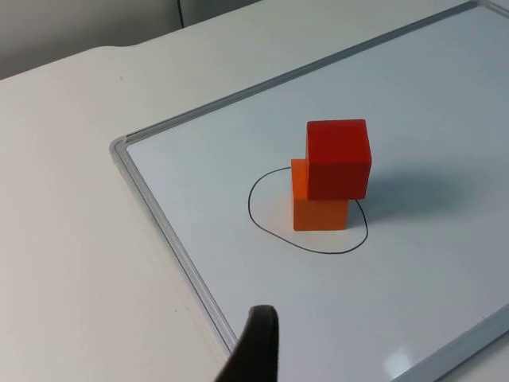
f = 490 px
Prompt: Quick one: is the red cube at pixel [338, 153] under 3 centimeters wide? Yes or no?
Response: no

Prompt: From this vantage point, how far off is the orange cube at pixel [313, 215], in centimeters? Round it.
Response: 45

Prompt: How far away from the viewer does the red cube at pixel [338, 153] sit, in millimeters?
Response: 396

